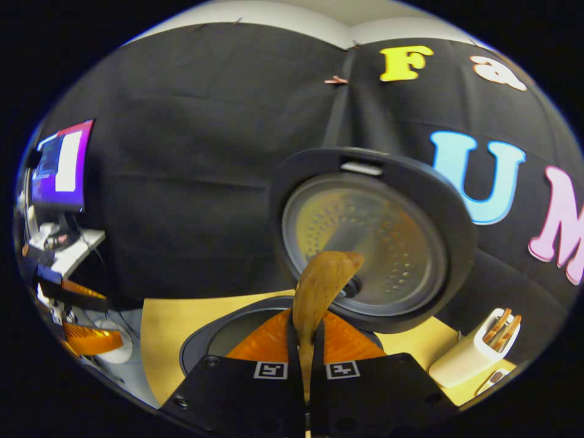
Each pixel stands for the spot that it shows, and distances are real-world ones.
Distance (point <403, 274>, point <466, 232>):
4 inches
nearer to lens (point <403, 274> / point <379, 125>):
point <403, 274>
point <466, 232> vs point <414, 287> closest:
point <466, 232>
